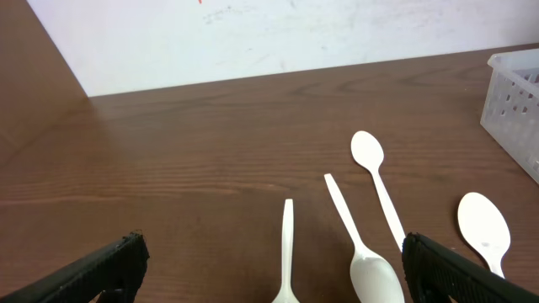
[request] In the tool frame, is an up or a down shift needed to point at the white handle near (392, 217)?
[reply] down
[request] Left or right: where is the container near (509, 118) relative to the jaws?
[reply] right
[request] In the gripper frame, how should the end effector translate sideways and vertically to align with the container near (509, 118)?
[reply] right: 26.6 cm, down: 2.7 cm
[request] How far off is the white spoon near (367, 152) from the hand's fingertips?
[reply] 28.2 cm
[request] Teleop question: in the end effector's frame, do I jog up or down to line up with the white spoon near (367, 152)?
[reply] down
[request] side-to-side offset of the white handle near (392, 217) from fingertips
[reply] right: 12.2 cm
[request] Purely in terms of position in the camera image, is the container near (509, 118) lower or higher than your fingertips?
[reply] higher
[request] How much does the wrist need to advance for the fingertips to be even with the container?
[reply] 21.8 cm
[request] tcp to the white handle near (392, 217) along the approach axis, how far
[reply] 14.7 cm
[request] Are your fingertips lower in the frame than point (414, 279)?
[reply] no
